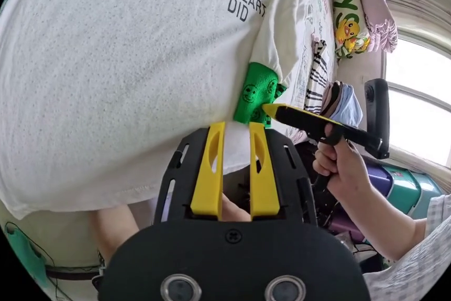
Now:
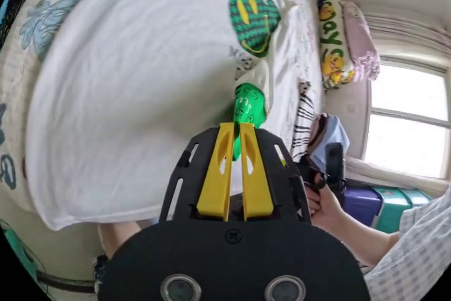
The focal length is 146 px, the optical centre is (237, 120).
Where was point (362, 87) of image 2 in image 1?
[377, 59]
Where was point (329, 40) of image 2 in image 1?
[344, 4]
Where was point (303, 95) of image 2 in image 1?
[317, 55]
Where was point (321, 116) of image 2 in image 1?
[335, 84]
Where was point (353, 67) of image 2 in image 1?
[369, 35]
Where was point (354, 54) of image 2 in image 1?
[370, 21]
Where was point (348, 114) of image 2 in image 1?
[361, 85]
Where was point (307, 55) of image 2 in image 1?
[321, 13]
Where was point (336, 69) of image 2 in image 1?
[351, 35]
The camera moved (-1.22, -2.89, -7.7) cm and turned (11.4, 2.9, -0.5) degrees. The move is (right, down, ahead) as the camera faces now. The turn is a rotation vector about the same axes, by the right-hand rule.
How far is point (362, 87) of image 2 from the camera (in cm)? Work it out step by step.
In image 1: (377, 59)
Lens distortion: too large to triangulate
Depth ~ 126.9 cm
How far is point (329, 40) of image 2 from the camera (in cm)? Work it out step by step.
In image 1: (344, 4)
Lens distortion: too large to triangulate
Depth ~ 99.4 cm
